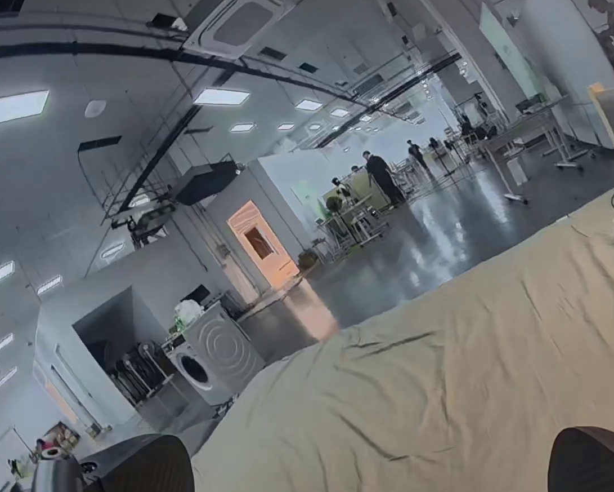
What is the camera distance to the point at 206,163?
7819 millimetres

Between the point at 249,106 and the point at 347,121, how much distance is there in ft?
8.01

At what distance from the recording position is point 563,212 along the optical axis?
6.286ft

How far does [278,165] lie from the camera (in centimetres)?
789.5

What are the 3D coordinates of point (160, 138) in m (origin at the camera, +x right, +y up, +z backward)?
(-3.527, 2.564, -6.989)

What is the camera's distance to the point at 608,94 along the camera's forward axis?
65.6 cm

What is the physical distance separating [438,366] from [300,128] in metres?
8.08

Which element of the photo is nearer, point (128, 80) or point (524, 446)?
point (524, 446)

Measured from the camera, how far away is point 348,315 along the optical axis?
10.463 feet

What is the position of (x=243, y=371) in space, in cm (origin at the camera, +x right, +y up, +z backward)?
(-65.1, -119.9, -297.2)

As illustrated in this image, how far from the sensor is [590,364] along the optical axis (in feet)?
1.26

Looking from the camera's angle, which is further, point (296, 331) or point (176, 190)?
point (176, 190)

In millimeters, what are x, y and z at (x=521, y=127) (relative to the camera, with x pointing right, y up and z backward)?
(2075, 1265, -2597)

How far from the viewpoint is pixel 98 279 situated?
6480mm

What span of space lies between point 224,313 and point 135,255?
541.9 centimetres

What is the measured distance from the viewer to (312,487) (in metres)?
0.58

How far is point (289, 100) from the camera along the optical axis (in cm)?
765.7

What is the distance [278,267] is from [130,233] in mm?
3940

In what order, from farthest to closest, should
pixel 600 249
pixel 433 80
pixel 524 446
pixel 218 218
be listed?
1. pixel 218 218
2. pixel 433 80
3. pixel 600 249
4. pixel 524 446

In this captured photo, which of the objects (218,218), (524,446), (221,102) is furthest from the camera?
(218,218)

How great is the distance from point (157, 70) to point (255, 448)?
249.60 inches

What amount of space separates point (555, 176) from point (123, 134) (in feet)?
25.70

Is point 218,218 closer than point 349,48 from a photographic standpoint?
No
